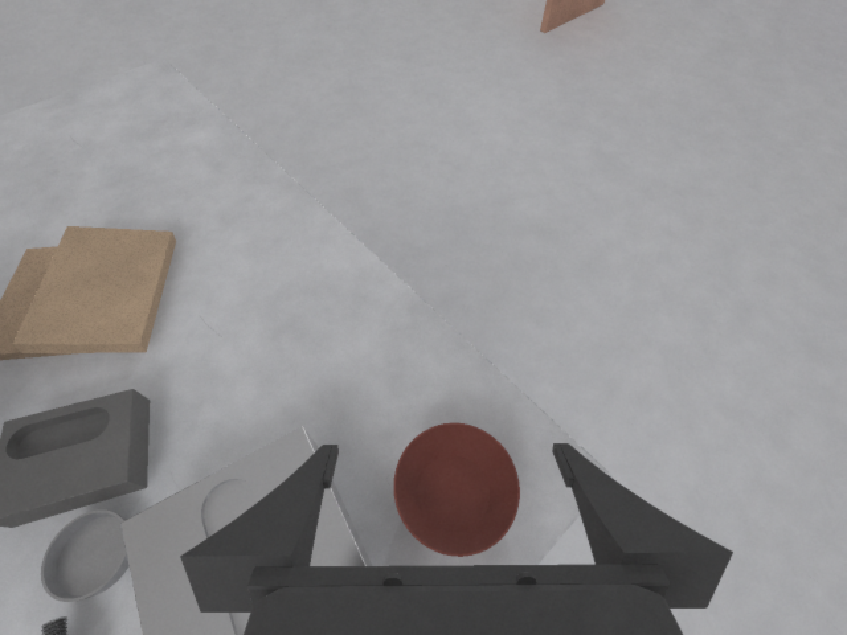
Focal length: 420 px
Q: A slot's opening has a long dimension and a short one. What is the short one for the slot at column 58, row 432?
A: about 24 millimetres
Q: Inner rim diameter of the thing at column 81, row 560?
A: about 47 millimetres
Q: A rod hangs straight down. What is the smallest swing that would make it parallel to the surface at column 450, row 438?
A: about 29 degrees
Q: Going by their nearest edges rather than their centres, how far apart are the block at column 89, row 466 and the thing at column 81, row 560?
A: about 9 millimetres
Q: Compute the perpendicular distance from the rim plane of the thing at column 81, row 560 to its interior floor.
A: about 9 millimetres
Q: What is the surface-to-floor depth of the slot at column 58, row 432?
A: about 10 millimetres
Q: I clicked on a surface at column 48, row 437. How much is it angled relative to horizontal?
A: about 0 degrees
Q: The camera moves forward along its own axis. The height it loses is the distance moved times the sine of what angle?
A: about 58 degrees
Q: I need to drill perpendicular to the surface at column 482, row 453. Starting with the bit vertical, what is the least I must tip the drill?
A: about 60 degrees
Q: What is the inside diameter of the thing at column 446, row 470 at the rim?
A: about 78 millimetres
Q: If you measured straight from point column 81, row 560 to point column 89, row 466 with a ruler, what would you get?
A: about 57 millimetres
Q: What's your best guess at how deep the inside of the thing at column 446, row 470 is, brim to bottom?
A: about 26 millimetres
